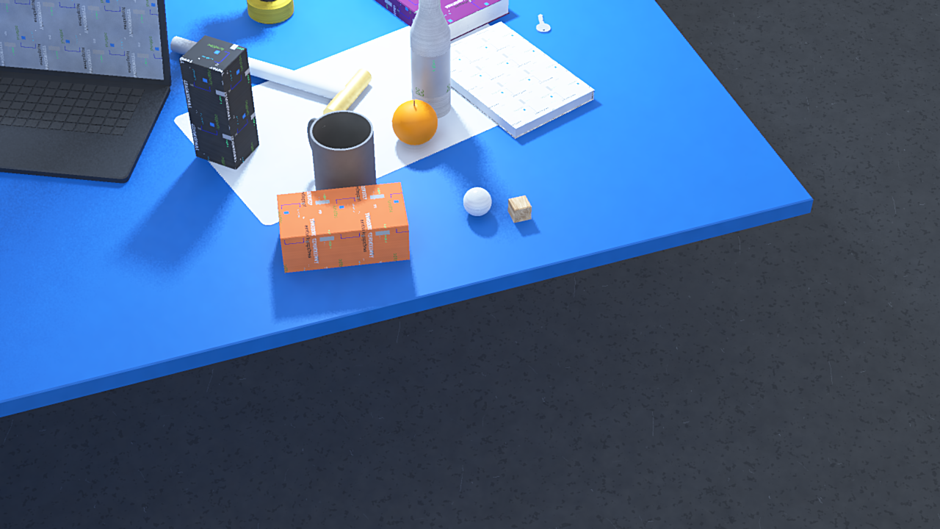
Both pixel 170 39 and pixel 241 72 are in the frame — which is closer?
pixel 241 72

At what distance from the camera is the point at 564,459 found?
252.1cm

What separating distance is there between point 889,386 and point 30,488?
1.618 m

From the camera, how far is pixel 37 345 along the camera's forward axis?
5.745 ft

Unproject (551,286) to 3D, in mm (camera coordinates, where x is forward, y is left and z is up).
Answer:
(2837, -168, -46)

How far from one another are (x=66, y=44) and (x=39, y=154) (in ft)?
0.676

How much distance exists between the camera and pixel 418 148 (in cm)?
203.2

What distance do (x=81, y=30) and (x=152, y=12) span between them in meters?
0.121

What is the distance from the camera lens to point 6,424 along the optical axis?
8.441 feet

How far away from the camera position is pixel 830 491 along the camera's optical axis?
2473 millimetres

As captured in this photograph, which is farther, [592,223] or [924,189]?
[924,189]

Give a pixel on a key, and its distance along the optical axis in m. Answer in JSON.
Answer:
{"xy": [542, 26], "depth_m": 2.253}

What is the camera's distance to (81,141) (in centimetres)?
202.3

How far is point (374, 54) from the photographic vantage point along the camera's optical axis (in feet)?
7.214

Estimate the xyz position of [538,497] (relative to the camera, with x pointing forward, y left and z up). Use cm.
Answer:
(246.0, -12.3, -41.7)

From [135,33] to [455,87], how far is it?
19.40 inches

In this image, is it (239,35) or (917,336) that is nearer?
(239,35)

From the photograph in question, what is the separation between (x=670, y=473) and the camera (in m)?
2.500
